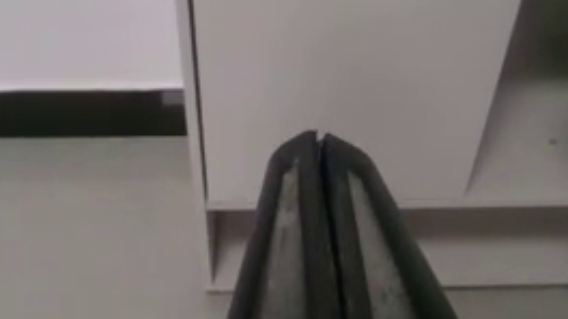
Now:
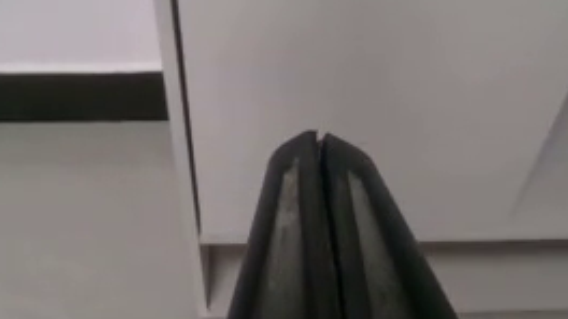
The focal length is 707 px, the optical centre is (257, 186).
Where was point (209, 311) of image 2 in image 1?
[214, 284]
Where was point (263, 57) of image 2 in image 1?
[257, 30]
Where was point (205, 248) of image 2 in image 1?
[212, 215]
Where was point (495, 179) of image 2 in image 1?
[451, 146]
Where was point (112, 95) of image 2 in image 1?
[130, 111]
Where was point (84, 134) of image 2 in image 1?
[105, 145]
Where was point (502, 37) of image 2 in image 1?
[443, 14]
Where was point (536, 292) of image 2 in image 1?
[502, 268]
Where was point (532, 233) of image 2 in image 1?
[489, 201]
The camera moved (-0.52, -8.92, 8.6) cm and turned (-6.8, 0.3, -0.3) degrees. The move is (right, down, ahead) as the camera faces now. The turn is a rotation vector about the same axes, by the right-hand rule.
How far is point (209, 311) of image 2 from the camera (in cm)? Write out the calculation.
Match in image 1: (214, 284)
Lens distortion: small
Without the rotation = (214, 284) rotated by (6.8, -0.3, 0.3) degrees = (210, 199)
Parallax in y = 199 - 311 = -112 px
Pixels from centre = 199 - 186 = 13 px
Depth = (focal length * move down - pixels from centre * move ahead) / parallax = (707 * (-8.92) - 13 * 8.6) / (-112) = (-6306.44 - 111.8) / (-112) = -6418.24 / (-112) = 57.3 cm
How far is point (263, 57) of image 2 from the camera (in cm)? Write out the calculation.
Match in image 1: (257, 30)
Lens distortion: small
Without the rotation = (257, 30) rotated by (6.8, -0.3, 0.3) degrees = (254, -61)
Parallax in y = -61 - 57 = -118 px
Pixels from centre = -61 - 186 = -247 px
Depth = (focal length * move down - pixels from centre * move ahead) / parallax = (707 * (-8.92) - (-247) * 8.6) / (-118) = (-6306.44 - (-2124.2)) / (-118) = -4182.24 / (-118) = 35.4 cm
